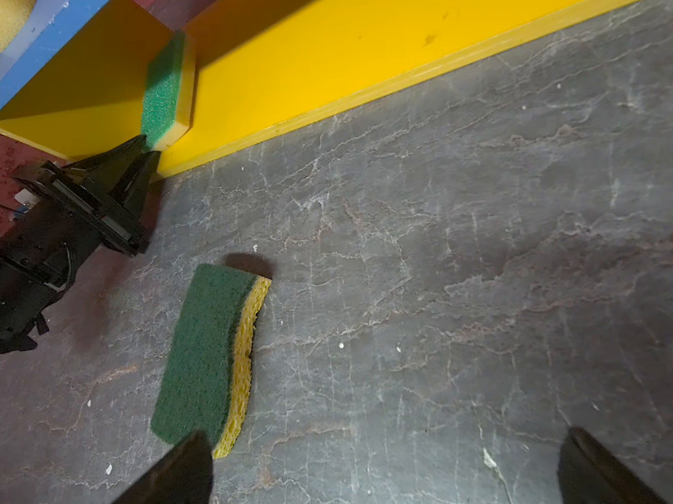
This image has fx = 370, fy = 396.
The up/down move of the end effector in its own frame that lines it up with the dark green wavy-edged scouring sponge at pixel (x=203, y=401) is 10.0 centimetres down.
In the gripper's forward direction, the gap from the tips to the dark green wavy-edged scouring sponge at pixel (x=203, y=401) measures 10.6 centimetres.
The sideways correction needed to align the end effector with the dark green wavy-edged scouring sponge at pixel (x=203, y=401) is 11.2 centimetres to the left.
